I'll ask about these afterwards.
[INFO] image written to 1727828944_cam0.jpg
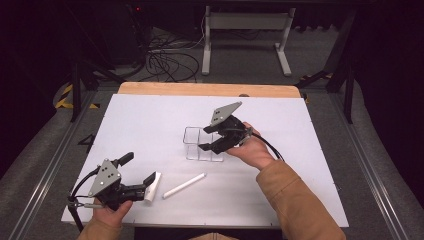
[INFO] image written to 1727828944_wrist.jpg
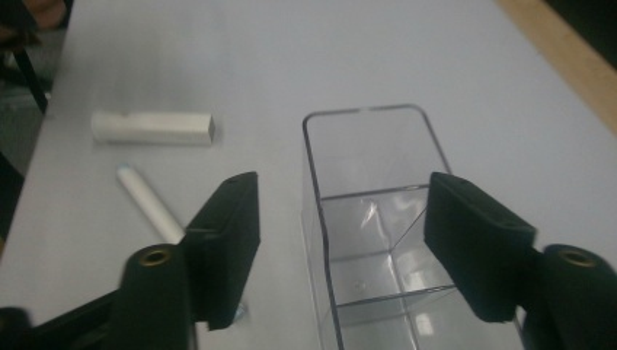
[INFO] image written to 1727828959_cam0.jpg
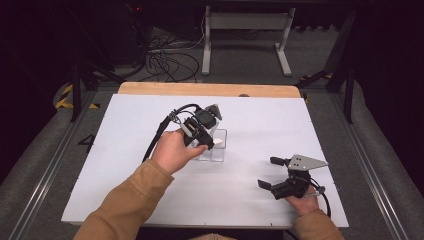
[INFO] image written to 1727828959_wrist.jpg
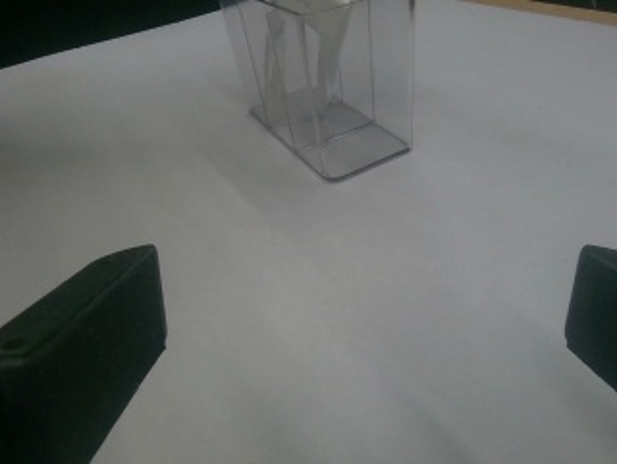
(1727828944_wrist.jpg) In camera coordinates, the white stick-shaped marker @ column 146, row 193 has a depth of 22.7 cm.
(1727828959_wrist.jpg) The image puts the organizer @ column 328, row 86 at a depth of 19.6 cm.
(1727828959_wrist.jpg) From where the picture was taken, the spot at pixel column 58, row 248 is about 22.1 cm away.
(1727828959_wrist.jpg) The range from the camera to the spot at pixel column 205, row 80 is 38.1 cm.
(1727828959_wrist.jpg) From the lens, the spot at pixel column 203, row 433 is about 13.5 cm away.
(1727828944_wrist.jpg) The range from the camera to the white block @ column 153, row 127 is 24.8 cm.
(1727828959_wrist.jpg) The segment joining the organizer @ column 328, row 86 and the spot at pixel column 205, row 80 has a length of 22.2 cm.
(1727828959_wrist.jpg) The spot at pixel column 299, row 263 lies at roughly 18.8 cm from the camera.
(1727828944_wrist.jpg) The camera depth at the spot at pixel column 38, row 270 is 20.5 cm.
